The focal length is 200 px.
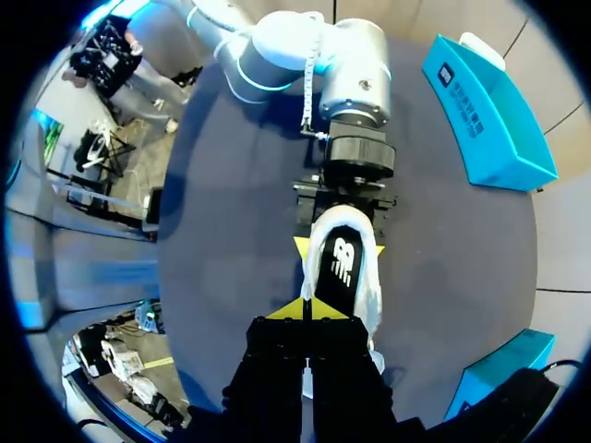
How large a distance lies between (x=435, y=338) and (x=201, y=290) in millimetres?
431

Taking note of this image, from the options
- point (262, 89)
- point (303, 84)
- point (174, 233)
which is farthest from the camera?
point (303, 84)

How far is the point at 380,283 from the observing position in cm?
27.9

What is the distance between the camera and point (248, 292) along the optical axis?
0.289 metres

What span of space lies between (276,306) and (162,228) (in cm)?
27.4

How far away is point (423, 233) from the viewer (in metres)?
0.285

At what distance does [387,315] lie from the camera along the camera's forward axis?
0.889 feet

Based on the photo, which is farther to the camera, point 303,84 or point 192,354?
point 303,84

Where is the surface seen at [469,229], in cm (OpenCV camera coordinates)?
(30.9, 0.4, 27.8)

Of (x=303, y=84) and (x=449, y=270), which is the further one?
(x=303, y=84)

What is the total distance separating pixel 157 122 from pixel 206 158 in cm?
162.5

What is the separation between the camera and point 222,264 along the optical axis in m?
0.297

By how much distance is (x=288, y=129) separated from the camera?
32.5 cm

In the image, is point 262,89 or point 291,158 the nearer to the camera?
point 262,89

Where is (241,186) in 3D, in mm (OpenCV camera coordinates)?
(-114, -69, 314)

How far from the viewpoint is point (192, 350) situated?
10.91 inches

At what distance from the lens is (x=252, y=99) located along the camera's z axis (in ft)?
0.853

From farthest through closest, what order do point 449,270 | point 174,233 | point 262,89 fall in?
point 174,233, point 449,270, point 262,89

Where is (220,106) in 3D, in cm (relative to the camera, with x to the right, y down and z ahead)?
(-19.9, -27.4, 34.6)

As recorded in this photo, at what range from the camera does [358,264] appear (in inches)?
9.33

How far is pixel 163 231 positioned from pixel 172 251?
0.048 m

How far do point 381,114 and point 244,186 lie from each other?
0.240 meters

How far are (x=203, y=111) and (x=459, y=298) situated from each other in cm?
67.0
